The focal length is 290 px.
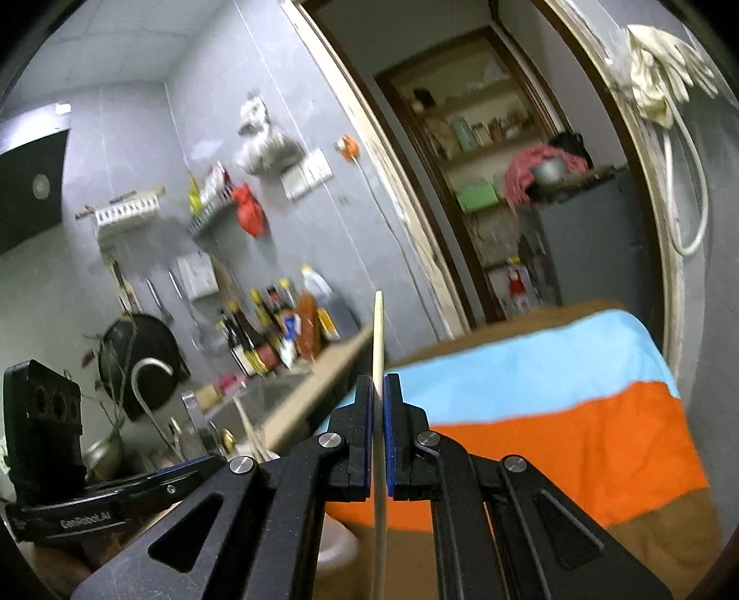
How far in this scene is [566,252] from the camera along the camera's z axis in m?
0.850

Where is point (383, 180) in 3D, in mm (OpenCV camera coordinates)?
(31, -342, 691)

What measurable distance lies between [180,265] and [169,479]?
38.92 inches

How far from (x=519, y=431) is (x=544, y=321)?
213 millimetres

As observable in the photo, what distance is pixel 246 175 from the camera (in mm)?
842

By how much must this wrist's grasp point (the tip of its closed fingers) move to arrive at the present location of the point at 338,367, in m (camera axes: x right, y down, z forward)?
(-0.082, 0.102, 0.562)

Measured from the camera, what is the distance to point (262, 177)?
0.821 meters

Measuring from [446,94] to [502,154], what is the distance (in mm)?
591

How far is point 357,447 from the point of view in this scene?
77mm

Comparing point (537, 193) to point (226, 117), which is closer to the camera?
point (226, 117)

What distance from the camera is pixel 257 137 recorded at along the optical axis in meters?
0.679

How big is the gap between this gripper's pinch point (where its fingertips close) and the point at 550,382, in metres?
0.283

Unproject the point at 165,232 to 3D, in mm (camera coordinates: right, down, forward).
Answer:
(-781, -298, 837)

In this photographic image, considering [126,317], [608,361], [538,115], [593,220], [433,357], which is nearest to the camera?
[608,361]

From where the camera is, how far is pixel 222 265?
3.342 feet

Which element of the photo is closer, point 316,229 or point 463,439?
point 463,439

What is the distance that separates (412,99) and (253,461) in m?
2.173

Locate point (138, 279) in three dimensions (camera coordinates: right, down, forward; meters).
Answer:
(-0.794, -0.108, 0.725)

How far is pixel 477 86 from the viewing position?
1390 mm

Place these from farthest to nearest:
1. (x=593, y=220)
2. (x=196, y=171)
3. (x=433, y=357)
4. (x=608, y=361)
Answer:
(x=196, y=171) > (x=593, y=220) > (x=433, y=357) > (x=608, y=361)

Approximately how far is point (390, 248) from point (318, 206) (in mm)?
253

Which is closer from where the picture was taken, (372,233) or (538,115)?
(372,233)

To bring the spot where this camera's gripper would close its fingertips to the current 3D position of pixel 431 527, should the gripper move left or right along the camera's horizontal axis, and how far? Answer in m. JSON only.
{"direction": "right", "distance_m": 0.055}

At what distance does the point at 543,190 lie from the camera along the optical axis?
3.517 ft

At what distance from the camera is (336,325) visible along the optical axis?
0.816 meters

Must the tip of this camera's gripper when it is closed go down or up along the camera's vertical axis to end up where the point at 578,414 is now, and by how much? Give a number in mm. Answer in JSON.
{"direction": "down", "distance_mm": 76}

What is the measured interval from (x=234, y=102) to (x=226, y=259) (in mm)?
634
